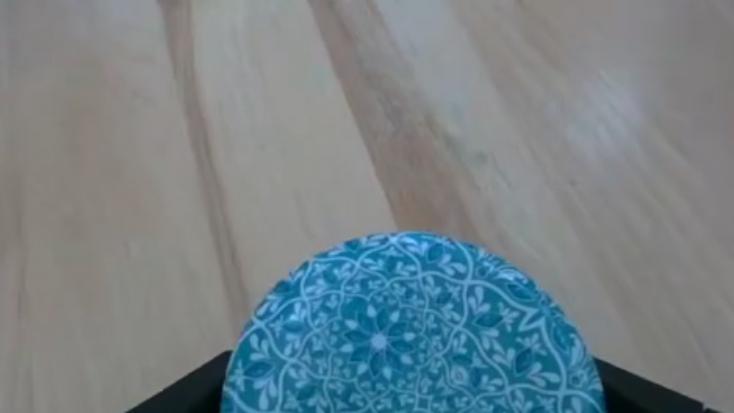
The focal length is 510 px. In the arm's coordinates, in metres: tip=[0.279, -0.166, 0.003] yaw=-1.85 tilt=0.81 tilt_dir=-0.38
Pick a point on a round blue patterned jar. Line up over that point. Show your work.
Round blue patterned jar: pixel (415, 388)
Where the gripper would land: (389, 365)
Gap right in the picture ~ -0.002 m
Gap up in the picture ~ -0.012 m
Picture right, in the arm's axes = (cos(yaw), sin(yaw)) = (cos(-1.85), sin(-1.85)) = (-0.276, -0.961)
Picture up, in the arm's axes = (-sin(yaw), cos(yaw)) = (0.961, -0.276)
Move = gap right * picture right + gap up * picture up = -0.002 * (-0.276, -0.961) + (-0.012) * (0.961, -0.276) = (-0.011, 0.005) m
New position = tip + move = (0.279, -0.166) + (-0.011, 0.005) = (0.268, -0.161) m
Length of the move = sqrt((-0.011)**2 + 0.005**2) = 0.012 m
Lined up before the move (within 0.02 m)? 0.012 < 0.02, so yes
